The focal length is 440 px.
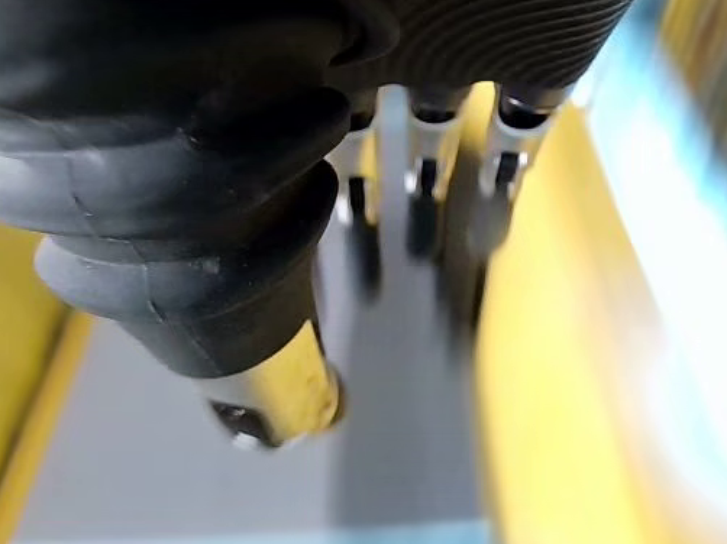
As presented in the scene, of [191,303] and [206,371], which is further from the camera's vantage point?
[206,371]

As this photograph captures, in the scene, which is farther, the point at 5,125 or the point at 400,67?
the point at 400,67

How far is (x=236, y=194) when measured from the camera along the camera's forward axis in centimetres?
6.3

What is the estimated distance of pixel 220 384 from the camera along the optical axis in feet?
0.41

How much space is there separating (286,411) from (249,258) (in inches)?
3.97

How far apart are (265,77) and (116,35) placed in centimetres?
1.9

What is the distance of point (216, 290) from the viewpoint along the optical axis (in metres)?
0.08

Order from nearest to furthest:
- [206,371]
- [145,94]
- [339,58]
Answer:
[145,94]
[339,58]
[206,371]

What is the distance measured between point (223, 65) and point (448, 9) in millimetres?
86

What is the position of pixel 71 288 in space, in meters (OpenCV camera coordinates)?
(-0.054, 0.003, 0.083)

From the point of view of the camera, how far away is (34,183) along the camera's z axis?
62mm

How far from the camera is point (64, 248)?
2.97 inches

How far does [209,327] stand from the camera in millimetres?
98

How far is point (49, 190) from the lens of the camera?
6.3 centimetres

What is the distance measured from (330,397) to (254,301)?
0.15 meters

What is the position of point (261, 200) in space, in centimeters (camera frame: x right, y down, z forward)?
(-1.5, -1.1, 6.7)

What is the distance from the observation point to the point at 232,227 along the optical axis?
73mm

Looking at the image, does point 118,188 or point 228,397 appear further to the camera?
point 228,397

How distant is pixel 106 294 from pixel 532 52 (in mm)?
117

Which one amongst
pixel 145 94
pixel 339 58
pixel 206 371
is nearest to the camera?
pixel 145 94

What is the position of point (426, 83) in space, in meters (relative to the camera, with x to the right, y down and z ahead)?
(0.020, -0.058, 0.134)

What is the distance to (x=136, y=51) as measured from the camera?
48 millimetres

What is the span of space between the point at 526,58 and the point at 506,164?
2.14 inches
